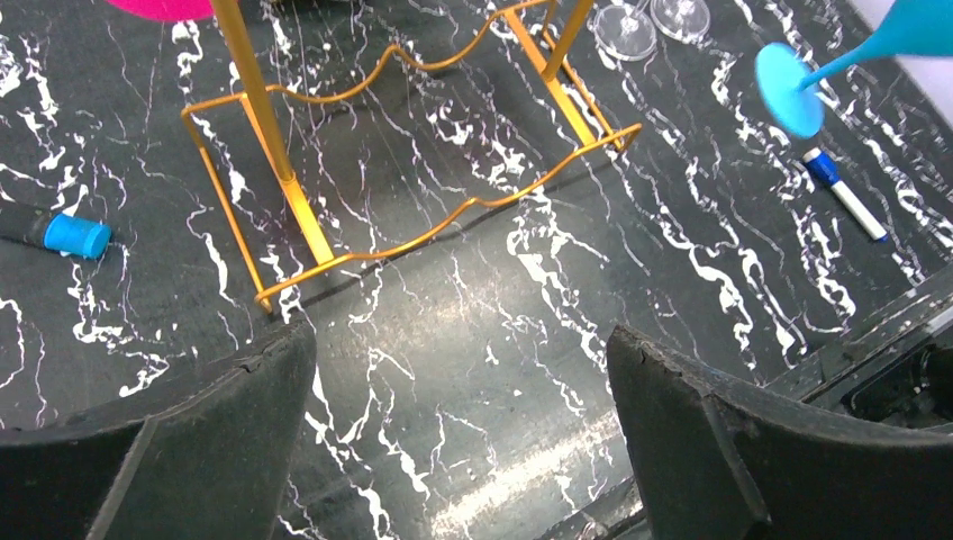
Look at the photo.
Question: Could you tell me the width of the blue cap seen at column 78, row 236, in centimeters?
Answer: Roughly 2.6 cm.

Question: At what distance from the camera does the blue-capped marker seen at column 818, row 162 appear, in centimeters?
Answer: I'd estimate 48.1 cm.

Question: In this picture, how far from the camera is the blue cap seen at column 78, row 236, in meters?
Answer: It's roughly 0.341 m from the lens.

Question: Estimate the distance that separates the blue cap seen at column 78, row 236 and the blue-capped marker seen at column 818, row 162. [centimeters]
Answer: Approximately 64.9 cm.

